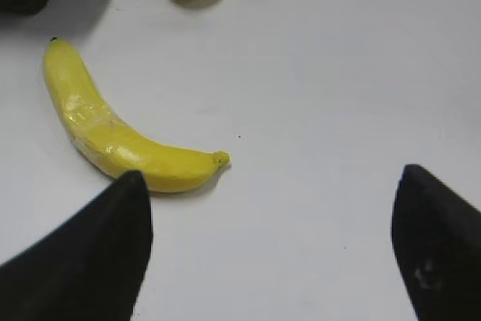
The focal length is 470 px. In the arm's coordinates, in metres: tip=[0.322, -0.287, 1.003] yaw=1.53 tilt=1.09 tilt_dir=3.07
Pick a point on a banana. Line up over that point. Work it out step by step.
Banana: at (106, 135)
Spot straight below the gripper: below the picture
Gap right in the picture ≈ -0.113 m
Gap up in the picture ≈ 0.153 m
Picture right, in the arm's axes = (cos(yaw), sin(yaw)) = (cos(1.53), sin(1.53)) = (0.041, 0.999)
Picture up, in the arm's axes = (-sin(yaw), cos(yaw)) = (-0.999, 0.041)
Move = gap right · picture right + gap up · picture up = -0.113 · (0.041, 0.999) + 0.153 · (-0.999, 0.041) = (-0.157, -0.107) m
Goal = tip + move = (0.322, -0.287) + (-0.157, -0.107) = (0.165, -0.394) m
Distance to move = √((-0.157)² + (-0.107)²) = 0.190 m
Lined up before the move (within 0.02 m)? 0.190 ≥ 0.02, so no
